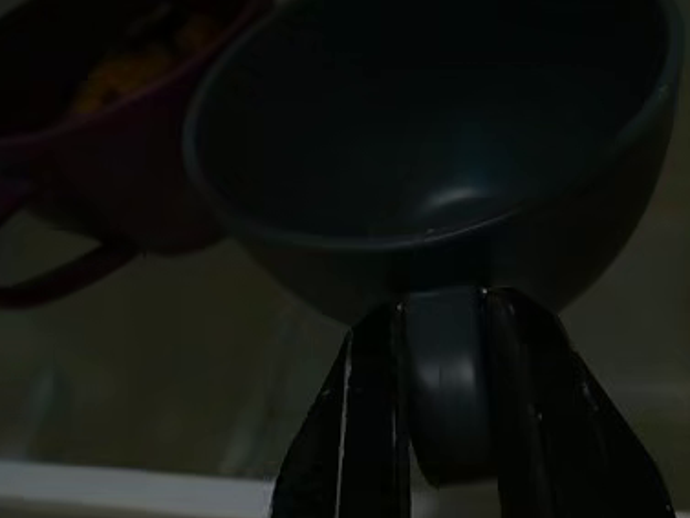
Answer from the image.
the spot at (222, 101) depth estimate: 16 centimeters
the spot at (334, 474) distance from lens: 8 centimeters
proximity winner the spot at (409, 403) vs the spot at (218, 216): The spot at (409, 403)
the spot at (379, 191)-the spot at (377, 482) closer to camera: The spot at (377, 482)
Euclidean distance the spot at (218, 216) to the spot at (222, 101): 5 centimeters
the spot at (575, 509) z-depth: 7 centimeters
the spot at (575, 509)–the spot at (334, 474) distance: 2 centimeters
